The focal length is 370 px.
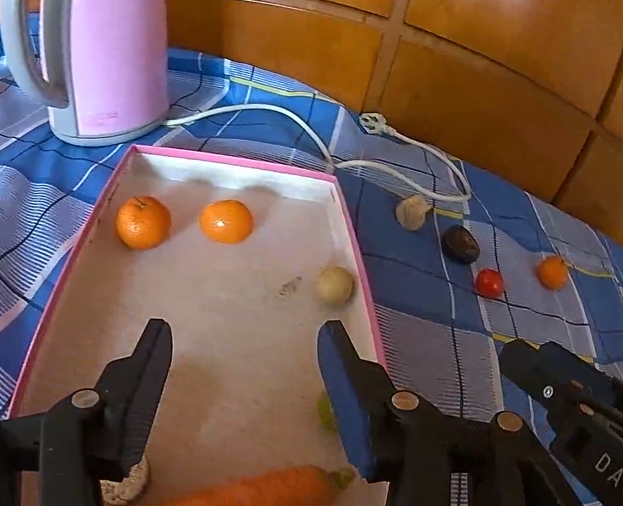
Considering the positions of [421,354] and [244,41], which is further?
[244,41]

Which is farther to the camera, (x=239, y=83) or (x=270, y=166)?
(x=239, y=83)

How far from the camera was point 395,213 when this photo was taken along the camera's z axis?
0.372 metres

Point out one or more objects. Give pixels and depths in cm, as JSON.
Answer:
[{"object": "carrot", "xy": [235, 503], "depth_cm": 13.1}, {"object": "pale round fruit", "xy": [335, 285], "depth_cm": 25.2}, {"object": "pink-rimmed tray", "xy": [353, 259], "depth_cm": 26.7}, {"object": "pink kettle", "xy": [103, 23], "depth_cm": 24.1}]

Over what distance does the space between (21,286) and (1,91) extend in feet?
1.283

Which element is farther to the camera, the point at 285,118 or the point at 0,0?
the point at 285,118

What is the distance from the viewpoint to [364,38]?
0.438 m

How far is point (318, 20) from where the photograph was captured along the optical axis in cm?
42.5

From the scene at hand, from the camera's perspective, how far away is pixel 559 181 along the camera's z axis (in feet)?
1.764

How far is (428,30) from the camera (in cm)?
41.8

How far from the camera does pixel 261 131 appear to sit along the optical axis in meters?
0.401

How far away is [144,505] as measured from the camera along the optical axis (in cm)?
13.4

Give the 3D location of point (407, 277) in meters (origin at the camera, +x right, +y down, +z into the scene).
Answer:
(0.084, 0.022, 0.313)

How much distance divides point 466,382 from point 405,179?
211mm

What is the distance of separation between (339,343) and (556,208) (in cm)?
60.4

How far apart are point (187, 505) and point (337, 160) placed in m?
0.372

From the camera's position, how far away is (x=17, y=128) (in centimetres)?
31.1

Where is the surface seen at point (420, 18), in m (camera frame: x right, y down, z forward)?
(0.161, -0.306, 0.410)
